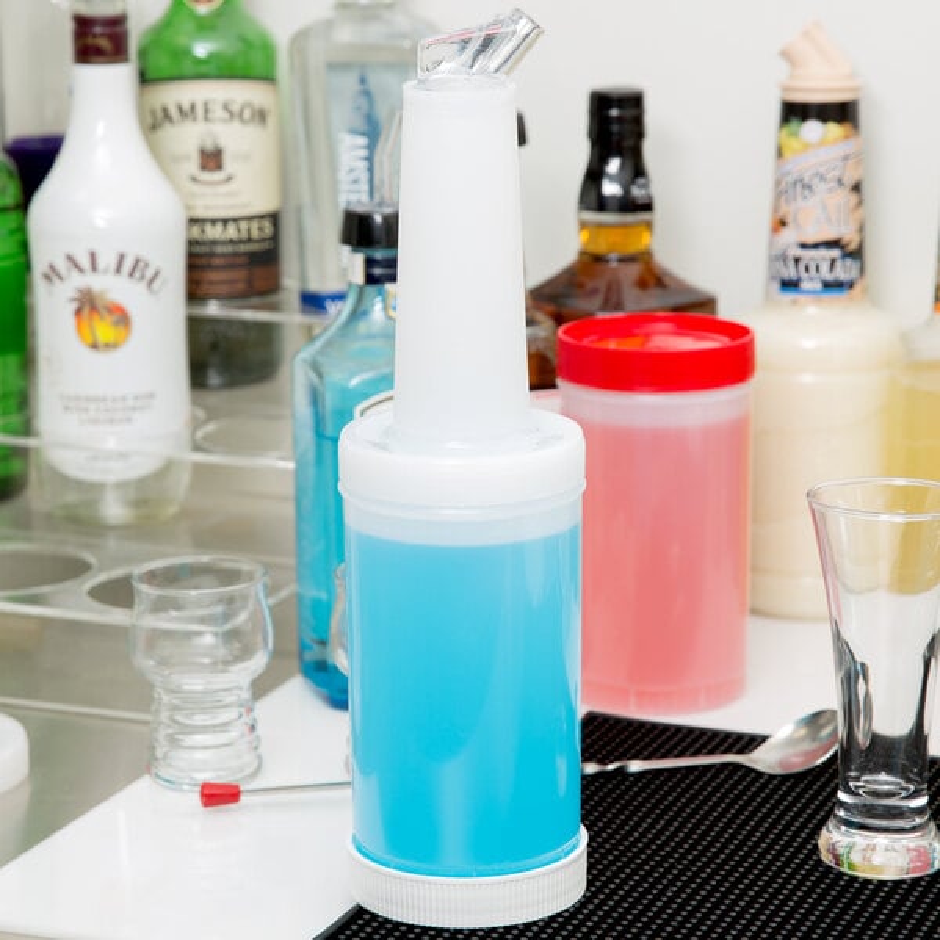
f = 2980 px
[INFO] the white store 'n pour container at <466, 544> or the blue glass bottle at <326, 415> nearer camera: white store 'n pour container
[INFO] the white store 'n pour container at <466, 544> major axis length (m): 0.33
[INFO] the blue glass bottle at <326, 415> estimated length (m): 0.21
[INFO] gripper opening for the white store 'n pour container at <466, 544> (m): 0.09
